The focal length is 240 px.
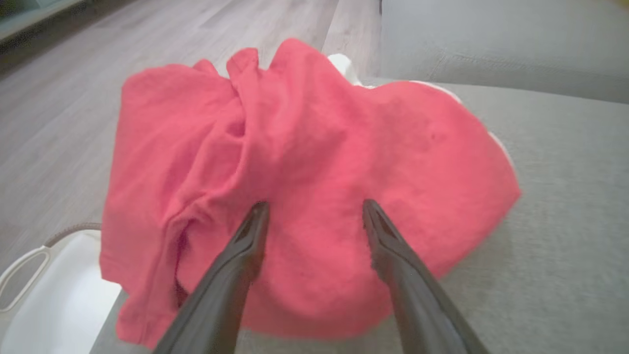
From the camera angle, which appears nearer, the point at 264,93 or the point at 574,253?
the point at 264,93

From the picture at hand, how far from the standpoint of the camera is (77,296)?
41.5cm

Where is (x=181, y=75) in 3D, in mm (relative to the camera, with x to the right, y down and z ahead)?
(-73, -61, 128)

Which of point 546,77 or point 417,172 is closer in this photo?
point 417,172

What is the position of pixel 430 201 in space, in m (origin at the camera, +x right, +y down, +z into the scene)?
(0.054, 0.007, 0.112)

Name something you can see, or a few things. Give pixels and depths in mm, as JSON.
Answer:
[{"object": "red garment", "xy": [314, 162], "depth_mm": 103}, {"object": "white basket", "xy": [49, 294], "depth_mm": 393}]

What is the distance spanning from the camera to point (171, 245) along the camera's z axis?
0.10m

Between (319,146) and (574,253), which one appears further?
(574,253)

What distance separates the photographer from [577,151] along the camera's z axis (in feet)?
0.62

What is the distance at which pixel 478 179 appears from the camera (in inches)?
4.69

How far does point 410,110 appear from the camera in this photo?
13.2cm

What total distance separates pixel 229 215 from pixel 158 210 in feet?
0.10

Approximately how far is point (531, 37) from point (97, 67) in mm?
1606

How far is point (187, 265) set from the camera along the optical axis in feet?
0.34

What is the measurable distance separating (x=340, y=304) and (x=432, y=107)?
0.12 metres

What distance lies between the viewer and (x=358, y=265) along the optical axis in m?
0.10

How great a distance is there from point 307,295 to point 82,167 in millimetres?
951

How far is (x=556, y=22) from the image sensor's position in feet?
1.32
